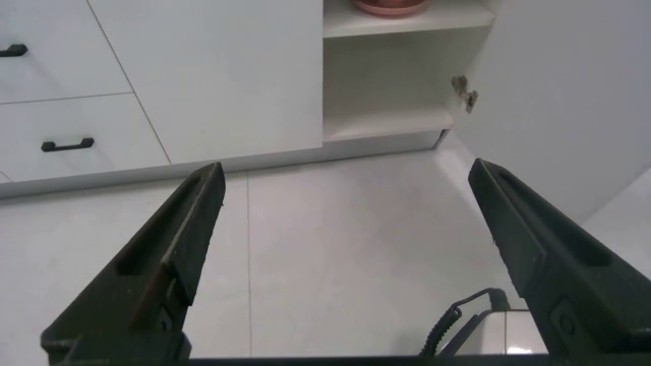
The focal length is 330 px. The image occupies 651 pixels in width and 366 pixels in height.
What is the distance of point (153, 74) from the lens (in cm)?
66.8

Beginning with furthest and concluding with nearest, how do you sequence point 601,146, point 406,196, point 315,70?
1. point 406,196
2. point 315,70
3. point 601,146

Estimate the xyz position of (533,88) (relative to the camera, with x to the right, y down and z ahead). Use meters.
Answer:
(0.422, -0.201, 0.674)

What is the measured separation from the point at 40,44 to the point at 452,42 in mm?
896

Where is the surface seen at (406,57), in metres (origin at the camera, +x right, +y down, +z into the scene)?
(0.284, -0.452, 1.160)

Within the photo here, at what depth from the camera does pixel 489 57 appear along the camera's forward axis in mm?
765

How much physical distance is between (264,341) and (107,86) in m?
0.608

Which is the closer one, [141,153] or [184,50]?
[184,50]

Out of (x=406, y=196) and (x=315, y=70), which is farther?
(x=406, y=196)

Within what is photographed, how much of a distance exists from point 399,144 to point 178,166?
63.7 centimetres

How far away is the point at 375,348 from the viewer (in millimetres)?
694

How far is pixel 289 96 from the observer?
0.766m

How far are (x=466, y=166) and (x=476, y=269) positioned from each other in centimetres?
33.0

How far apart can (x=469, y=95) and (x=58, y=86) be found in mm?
917

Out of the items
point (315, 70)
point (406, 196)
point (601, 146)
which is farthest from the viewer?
point (406, 196)

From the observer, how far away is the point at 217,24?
618 mm

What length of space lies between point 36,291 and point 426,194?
988 mm

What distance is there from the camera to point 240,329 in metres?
0.713

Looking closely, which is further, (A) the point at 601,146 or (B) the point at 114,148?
(B) the point at 114,148

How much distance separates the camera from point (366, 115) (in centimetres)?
96.1

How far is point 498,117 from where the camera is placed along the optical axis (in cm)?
78.2

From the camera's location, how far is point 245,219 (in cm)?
88.9

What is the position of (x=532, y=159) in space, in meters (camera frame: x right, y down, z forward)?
(0.446, -0.063, 0.717)
